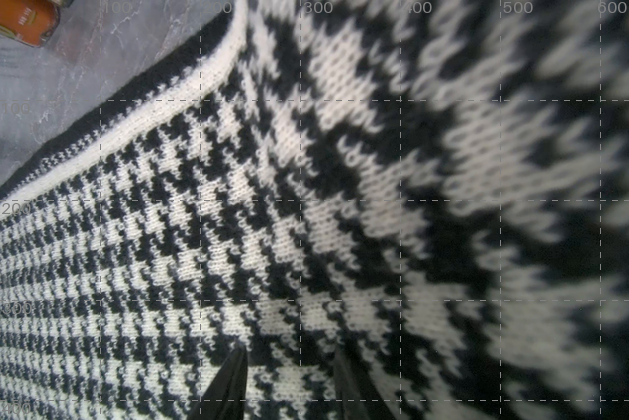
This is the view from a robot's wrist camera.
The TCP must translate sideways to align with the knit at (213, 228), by 3.7 centimetres left.
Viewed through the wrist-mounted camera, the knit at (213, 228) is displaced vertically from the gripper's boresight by 3.3 centimetres up.
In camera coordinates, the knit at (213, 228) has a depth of 11.4 centimetres.
